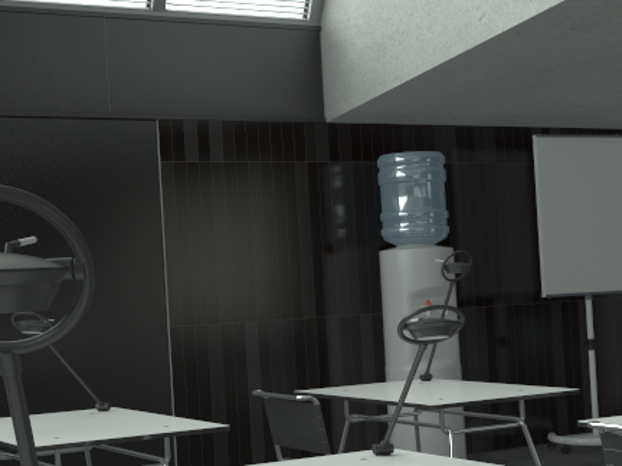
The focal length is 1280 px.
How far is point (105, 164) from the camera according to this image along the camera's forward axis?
6557mm

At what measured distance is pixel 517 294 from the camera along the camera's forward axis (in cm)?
802

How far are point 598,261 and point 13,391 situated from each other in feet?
23.5

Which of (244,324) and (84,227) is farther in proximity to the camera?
(244,324)

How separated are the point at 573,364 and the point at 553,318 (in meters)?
0.34

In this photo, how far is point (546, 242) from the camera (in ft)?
25.1

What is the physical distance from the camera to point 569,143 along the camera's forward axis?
7795 millimetres

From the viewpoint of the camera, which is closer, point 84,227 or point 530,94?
point 84,227

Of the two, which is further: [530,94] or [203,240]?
[530,94]

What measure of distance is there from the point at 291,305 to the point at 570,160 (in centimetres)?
196

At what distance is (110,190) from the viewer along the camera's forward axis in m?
6.56

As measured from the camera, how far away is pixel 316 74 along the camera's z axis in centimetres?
731

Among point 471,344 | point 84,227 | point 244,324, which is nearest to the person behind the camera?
point 84,227

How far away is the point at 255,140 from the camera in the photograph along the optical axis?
705 centimetres

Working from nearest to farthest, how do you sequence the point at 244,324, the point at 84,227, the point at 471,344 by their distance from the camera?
1. the point at 84,227
2. the point at 244,324
3. the point at 471,344

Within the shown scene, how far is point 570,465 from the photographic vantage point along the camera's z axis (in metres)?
7.22

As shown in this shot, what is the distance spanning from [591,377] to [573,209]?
3.31ft

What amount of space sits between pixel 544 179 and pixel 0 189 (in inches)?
275

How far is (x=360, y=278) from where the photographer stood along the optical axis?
7377 mm

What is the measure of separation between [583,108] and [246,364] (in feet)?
8.63

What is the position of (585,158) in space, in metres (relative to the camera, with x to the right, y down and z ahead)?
(1.63, -0.44, 7.84)

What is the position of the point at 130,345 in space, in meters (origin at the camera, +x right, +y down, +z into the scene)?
(-0.94, 0.59, 6.57)

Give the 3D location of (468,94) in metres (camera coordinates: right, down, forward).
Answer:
(0.86, -0.76, 7.15)
